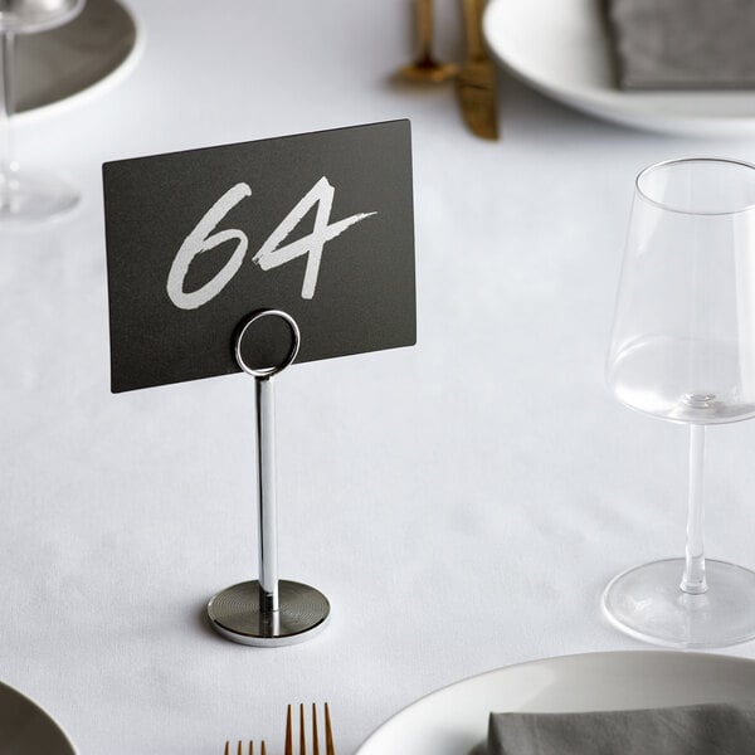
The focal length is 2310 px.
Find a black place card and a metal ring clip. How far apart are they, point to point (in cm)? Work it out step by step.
Black place card: at (259, 249), depth ≈ 99.6 cm
Metal ring clip: at (287, 357), depth ≈ 101.8 cm
Gap across the image ≈ 4.8 cm
Depth gap = 101.8 - 99.6 = 2.2 cm
Straight-line distance = √(gap across the image² + depth gap²) = √(4.8² + 2.2²) = 5.3 cm
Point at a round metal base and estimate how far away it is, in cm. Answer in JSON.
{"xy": [268, 624], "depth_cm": 105.0}
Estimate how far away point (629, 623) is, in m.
1.052
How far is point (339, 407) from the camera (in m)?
1.221
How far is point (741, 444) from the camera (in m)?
1.185
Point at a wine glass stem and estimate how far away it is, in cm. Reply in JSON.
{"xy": [695, 517], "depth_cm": 104.3}
